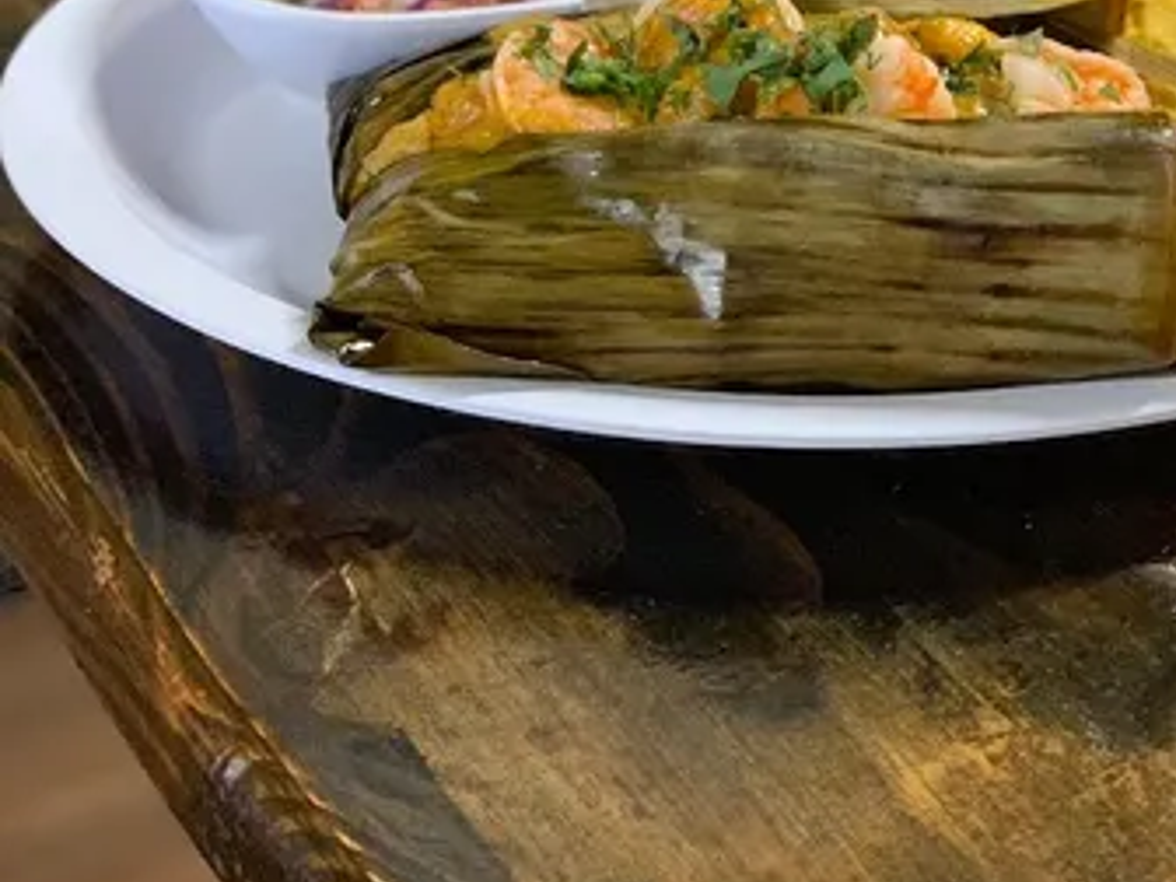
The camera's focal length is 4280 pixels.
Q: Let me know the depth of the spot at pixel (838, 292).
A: Approximately 77.7 cm.
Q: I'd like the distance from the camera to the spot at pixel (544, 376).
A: Approximately 77.5 cm.
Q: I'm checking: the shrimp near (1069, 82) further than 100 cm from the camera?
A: Nope.
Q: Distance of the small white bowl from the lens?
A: Approximately 85.8 cm.
